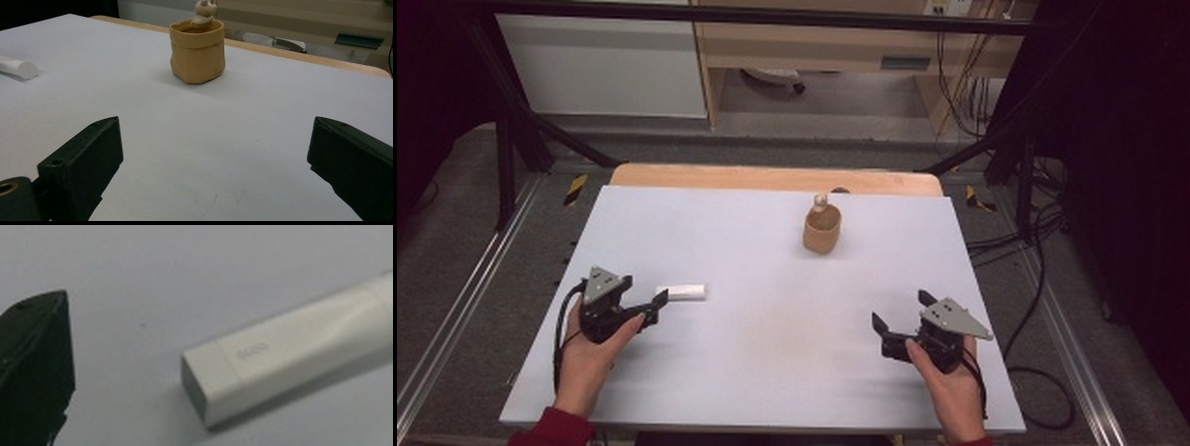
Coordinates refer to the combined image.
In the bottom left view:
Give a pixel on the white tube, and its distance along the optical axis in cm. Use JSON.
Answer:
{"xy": [293, 344], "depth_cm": 15.3}

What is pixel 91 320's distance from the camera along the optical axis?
7.00 inches

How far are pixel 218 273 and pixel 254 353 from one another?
0.06 m

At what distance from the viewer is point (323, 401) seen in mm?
163

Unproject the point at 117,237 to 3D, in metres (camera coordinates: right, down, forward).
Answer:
(-0.036, -0.045, 0.207)

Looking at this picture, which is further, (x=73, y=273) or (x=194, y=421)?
(x=73, y=273)

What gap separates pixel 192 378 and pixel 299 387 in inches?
1.64

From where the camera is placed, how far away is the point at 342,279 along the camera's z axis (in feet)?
0.66

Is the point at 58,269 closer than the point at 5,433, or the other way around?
the point at 5,433

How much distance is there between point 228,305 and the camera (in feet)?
0.61

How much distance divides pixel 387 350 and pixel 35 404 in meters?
0.14

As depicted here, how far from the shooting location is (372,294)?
162 millimetres

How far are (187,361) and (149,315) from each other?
40 mm

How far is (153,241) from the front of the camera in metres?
0.21

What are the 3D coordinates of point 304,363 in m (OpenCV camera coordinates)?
(0.035, 0.009, 0.154)

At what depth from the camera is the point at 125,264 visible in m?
0.20

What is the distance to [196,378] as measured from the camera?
14.6cm

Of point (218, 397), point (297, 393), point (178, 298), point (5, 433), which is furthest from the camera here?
point (178, 298)
